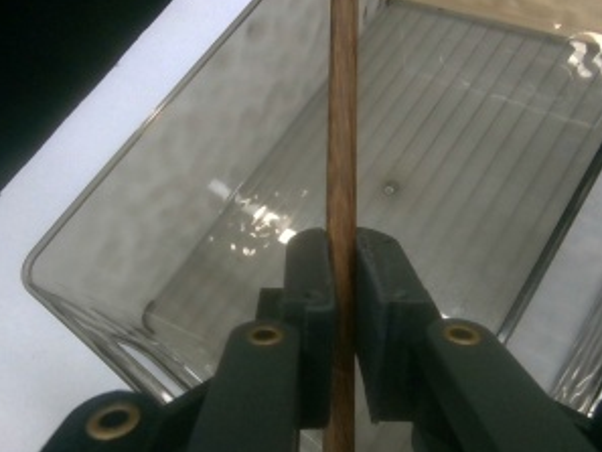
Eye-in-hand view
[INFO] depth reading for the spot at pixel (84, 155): 30cm
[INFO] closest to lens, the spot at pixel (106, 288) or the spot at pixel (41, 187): the spot at pixel (106, 288)
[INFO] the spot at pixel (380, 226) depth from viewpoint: 22cm
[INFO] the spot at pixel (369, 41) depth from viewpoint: 27cm
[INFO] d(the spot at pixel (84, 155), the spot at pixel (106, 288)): 14cm
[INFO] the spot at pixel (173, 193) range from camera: 21cm
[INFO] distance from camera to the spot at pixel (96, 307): 20cm
